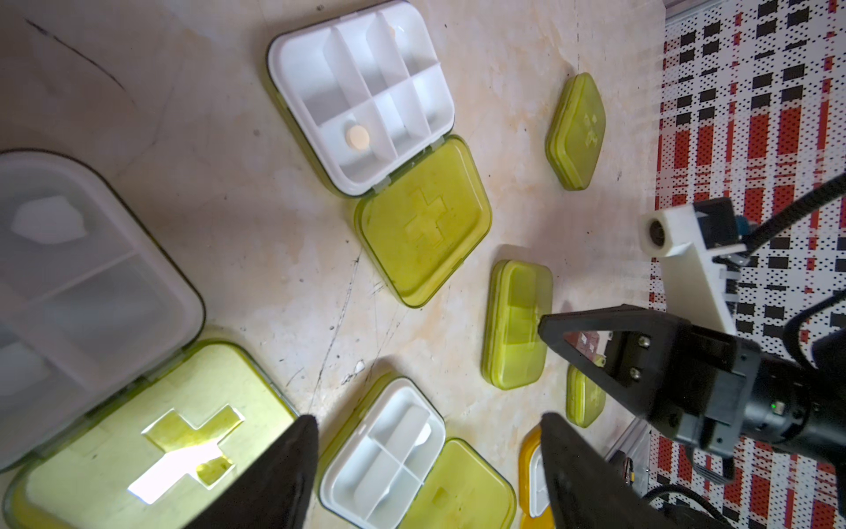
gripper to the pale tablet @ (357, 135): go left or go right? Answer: The answer is left.
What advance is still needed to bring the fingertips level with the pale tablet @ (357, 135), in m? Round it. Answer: Approximately 0.09 meters.
